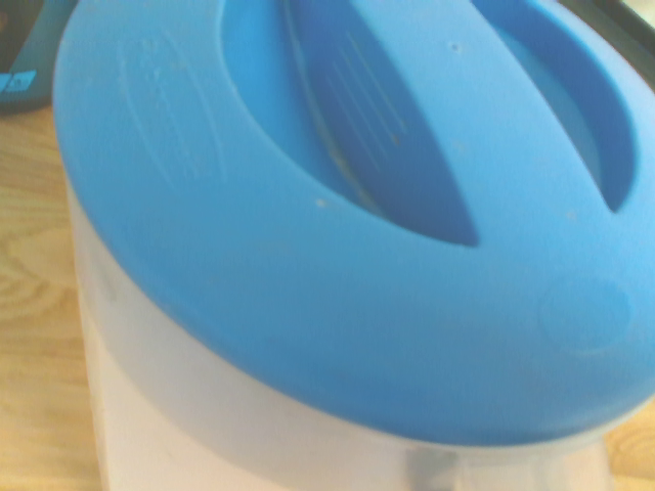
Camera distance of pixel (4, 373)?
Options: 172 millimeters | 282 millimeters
282 millimeters
